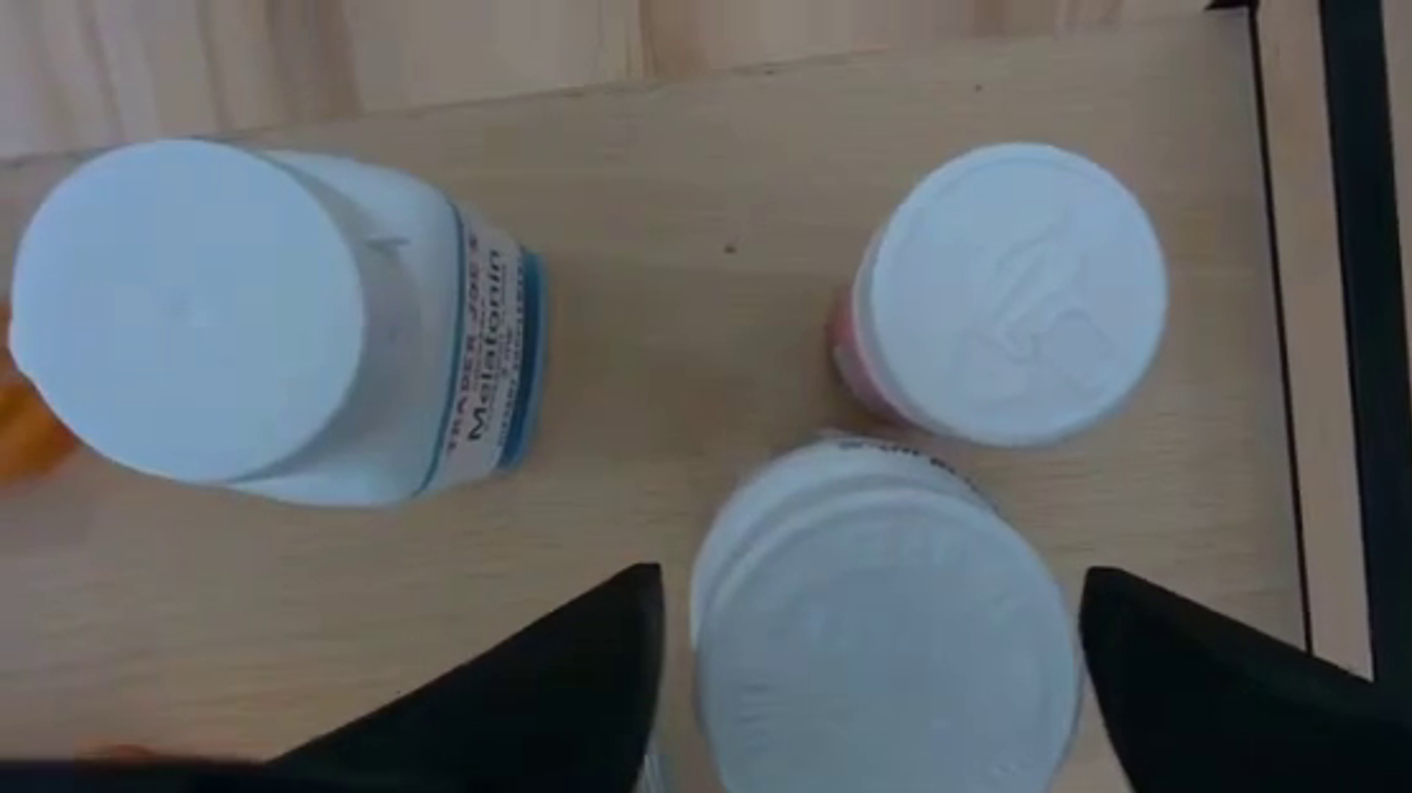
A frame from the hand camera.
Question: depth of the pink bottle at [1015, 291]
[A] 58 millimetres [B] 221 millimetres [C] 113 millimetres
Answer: C

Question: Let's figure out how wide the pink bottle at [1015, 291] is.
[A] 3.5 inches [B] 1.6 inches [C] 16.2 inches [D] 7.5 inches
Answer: B

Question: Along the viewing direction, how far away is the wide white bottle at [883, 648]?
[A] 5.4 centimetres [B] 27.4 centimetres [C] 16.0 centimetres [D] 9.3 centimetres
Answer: D

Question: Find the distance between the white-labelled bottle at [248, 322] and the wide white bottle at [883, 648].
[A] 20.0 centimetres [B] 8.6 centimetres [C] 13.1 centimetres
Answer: B

